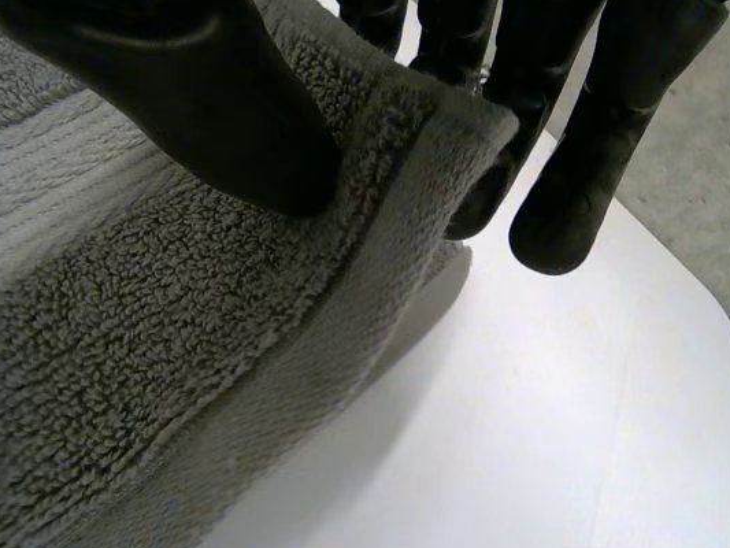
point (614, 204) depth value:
559 mm
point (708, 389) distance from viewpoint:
409 mm
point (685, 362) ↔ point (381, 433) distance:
323 mm
